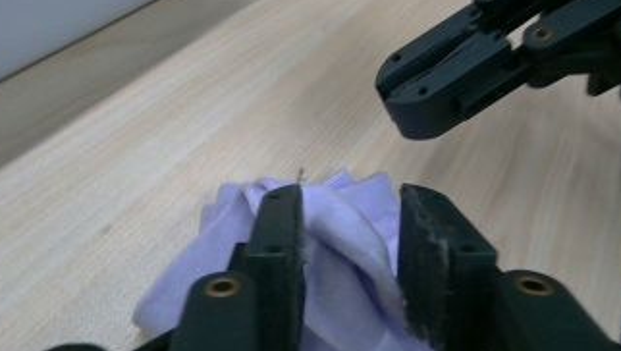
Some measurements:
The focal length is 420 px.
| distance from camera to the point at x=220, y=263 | 11.7 centimetres |
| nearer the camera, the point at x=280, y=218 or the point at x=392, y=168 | the point at x=280, y=218 |
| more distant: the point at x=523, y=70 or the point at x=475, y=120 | the point at x=475, y=120 |
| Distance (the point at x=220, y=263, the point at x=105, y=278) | 4.5 centimetres |
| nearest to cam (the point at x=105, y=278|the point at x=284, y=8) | the point at x=105, y=278 |
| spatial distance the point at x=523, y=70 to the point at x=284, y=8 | 15.1 centimetres |
